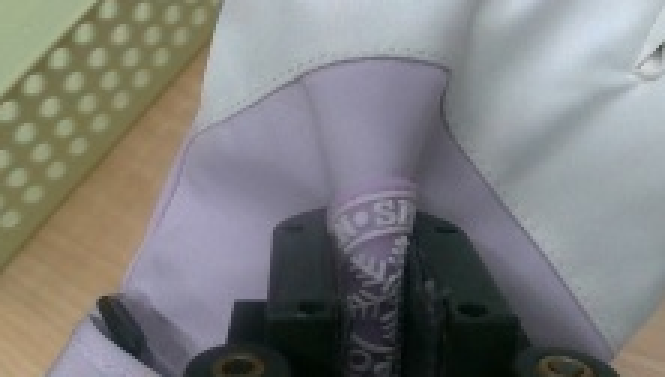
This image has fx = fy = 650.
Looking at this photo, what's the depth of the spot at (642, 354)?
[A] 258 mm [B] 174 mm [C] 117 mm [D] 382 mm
A
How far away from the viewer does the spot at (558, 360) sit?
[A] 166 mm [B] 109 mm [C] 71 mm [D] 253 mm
C
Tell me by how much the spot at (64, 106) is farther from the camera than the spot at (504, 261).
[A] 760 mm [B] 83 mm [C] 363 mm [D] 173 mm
D
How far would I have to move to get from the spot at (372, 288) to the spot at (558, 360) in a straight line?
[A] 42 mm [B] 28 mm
B
